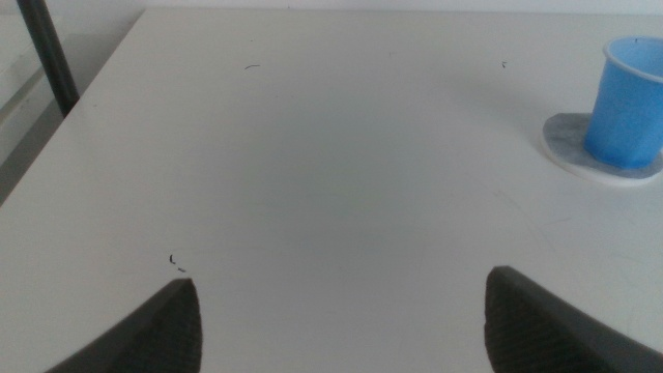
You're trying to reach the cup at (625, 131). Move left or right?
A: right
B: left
A

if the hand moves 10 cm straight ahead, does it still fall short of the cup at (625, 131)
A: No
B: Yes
B

